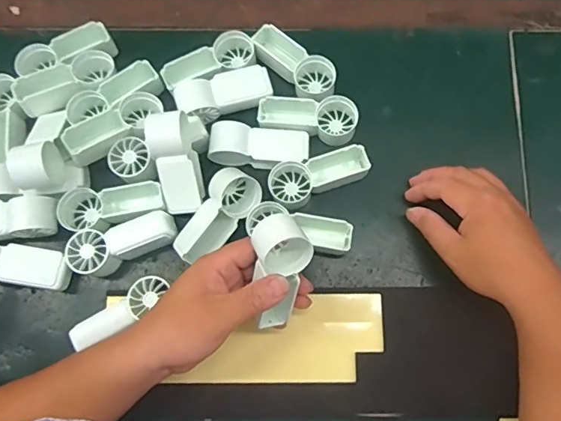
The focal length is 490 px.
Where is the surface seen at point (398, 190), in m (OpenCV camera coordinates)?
(0.115, -0.019, 0.467)

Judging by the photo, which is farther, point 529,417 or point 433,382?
point 433,382

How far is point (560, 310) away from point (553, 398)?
69 mm

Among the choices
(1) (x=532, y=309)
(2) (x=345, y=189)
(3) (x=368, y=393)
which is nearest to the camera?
(1) (x=532, y=309)

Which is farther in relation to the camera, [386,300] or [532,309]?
[386,300]

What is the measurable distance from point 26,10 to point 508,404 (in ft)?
2.031

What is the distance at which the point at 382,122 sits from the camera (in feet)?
1.590

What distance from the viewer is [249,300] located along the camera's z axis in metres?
0.358

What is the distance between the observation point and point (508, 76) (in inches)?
19.06

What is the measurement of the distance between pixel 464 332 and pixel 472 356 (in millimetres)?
21

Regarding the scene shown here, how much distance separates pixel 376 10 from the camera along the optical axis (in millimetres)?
510

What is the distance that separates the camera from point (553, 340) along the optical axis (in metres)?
0.368

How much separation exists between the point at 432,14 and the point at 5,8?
1.507ft

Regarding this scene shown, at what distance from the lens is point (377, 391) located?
0.427m

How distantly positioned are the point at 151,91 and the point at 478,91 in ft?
1.070

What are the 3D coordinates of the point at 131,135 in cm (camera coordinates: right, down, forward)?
(-13.8, -7.0, 46.0)

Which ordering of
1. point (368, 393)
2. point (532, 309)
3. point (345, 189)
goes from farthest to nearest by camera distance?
1. point (345, 189)
2. point (368, 393)
3. point (532, 309)

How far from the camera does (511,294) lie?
375 mm

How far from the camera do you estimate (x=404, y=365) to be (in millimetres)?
430

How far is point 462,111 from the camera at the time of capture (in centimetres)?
48.2

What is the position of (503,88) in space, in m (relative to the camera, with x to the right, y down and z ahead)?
(0.226, -0.123, 0.481)

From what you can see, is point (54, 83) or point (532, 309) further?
point (54, 83)

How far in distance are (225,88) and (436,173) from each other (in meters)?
0.214
